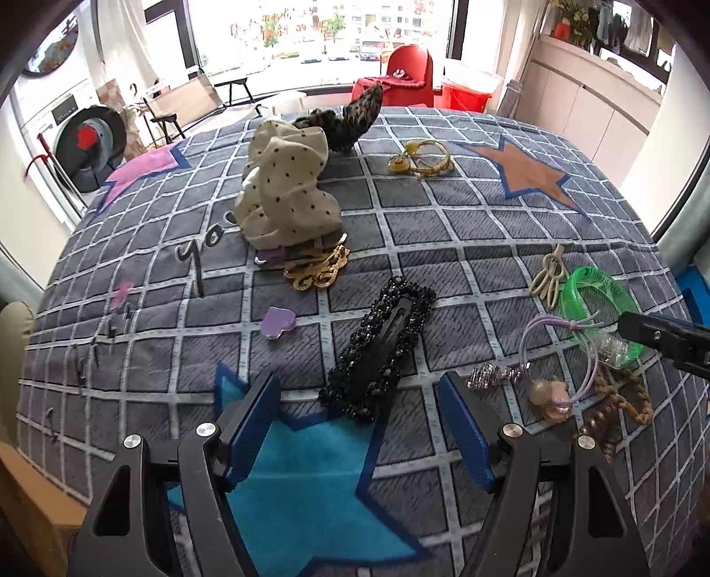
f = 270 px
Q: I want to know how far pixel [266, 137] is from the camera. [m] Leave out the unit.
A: 0.15
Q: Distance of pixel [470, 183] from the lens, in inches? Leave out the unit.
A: 8
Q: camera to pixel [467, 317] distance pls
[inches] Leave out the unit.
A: 5
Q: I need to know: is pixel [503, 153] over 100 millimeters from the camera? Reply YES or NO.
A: YES
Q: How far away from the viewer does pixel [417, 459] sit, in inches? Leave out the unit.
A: 4
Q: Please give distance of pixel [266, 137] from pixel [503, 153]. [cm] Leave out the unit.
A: 25
